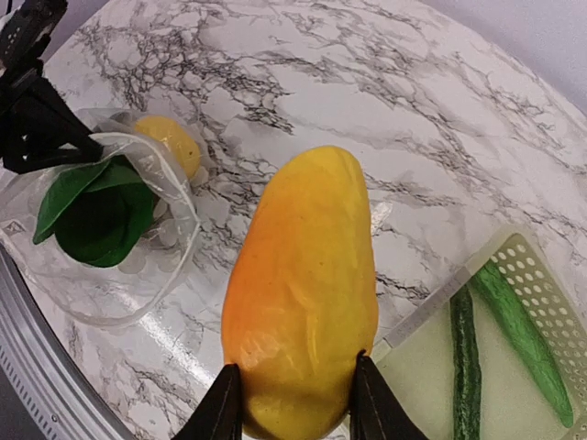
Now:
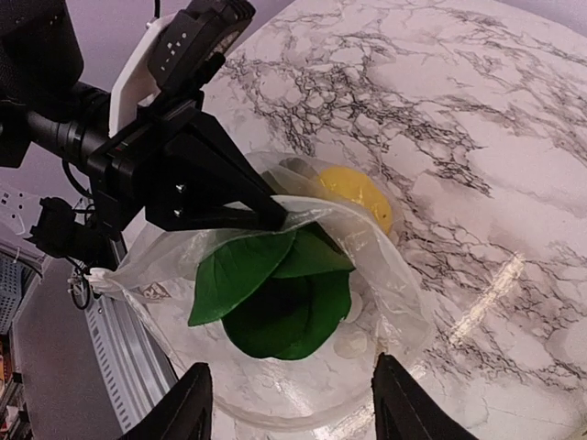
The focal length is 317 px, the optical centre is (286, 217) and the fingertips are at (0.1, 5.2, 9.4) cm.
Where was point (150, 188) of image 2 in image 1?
[4, 141]
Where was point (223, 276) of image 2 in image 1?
[53, 198]
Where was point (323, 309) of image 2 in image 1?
[134, 226]
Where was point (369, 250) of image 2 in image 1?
[154, 169]
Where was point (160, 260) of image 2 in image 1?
[16, 198]
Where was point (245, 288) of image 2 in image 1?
[65, 202]
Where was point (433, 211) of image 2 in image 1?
[241, 149]
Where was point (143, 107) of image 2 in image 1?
out of view
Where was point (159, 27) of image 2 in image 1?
[3, 23]
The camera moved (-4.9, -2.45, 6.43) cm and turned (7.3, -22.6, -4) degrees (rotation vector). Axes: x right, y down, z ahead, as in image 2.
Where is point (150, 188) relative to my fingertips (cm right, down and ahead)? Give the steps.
In image 1: (4, 141)
Lens distortion: too large to triangulate
Depth ≈ 16.7 cm
Right of the camera ≈ -7.6 cm
Down from the camera ≈ -1.7 cm
From the fingertips = (right, down, depth) − fingertips = (-7.6, -1.7, 16.7) − (0.1, 5.2, 9.4) = (-7.7, -6.9, 7.3) cm
Would the fingertips close on that exact spot? no
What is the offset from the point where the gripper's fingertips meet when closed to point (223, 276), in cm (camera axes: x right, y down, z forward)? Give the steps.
In image 1: (53, 198)
Lens distortion: too large to triangulate
Depth ≈ 17.5 cm
Right of the camera = (x − centre x) × depth / focal length = (223 − 286) × 17.5 / 317 = -3.5 cm
Down from the camera = (y − centre y) × depth / focal length = (276 − 217) × 17.5 / 317 = 3.3 cm
From the fingertips = (right, down, depth) − fingertips = (-3.5, 3.3, 17.5) − (0.1, 5.2, 9.4) = (-3.6, -1.9, 8.1) cm
Would the fingertips close on that exact spot? no
